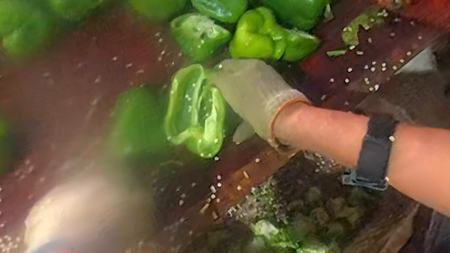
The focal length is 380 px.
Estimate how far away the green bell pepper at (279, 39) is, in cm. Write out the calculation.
Opposite edges: (233, 35), (320, 42)
True size ~ 10.6 cm
Size in the image = sqrt((320 - 233)**2 + (42 - 35)**2) = 87 px
Distance from the camera = focal length * true size / size in the image = 380 * 10.6 / 87 = 46.3 cm
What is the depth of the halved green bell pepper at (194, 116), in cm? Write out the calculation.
Opposite edges: (198, 63), (198, 155)
True size ~ 10.2 cm
Size in the image = 155 - 63 = 92 px
Distance from the camera = focal length * true size / size in the image = 380 * 10.2 / 92 = 42.1 cm
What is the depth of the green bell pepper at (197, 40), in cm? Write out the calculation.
Opposite edges: (182, 15), (211, 55)
True size ~ 6.3 cm
Size in the image = sqrt((211 - 182)**2 + (55 - 15)**2) = 49 px
Distance from the camera = focal length * true size / size in the image = 380 * 6.3 / 49 = 48.9 cm
